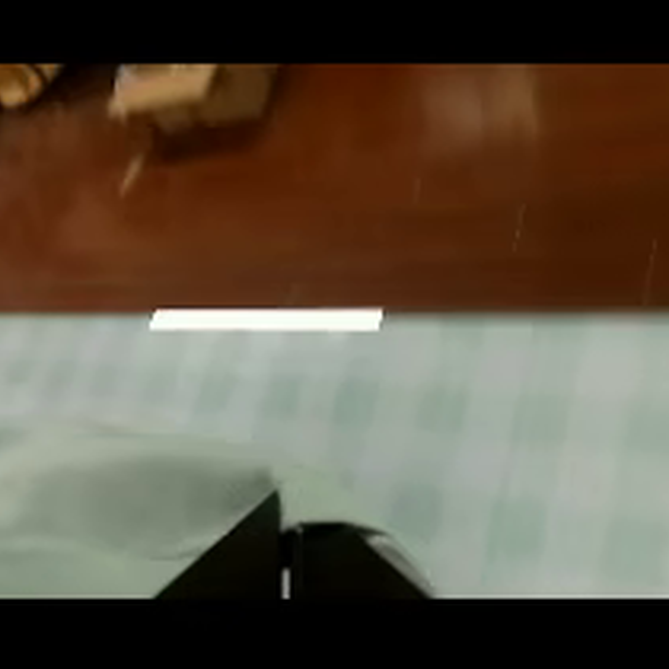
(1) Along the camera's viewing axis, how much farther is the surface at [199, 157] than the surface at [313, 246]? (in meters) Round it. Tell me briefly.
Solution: The surface at [199, 157] is farther by 0.15 metres.
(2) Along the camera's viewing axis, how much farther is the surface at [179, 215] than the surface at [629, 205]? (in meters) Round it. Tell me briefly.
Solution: The surface at [179, 215] is farther by 0.24 metres.
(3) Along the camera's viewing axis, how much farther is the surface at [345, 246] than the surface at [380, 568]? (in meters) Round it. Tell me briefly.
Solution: The surface at [345, 246] is farther by 0.55 metres.
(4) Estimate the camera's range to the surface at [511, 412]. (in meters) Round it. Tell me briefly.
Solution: It's about 0.55 metres away.
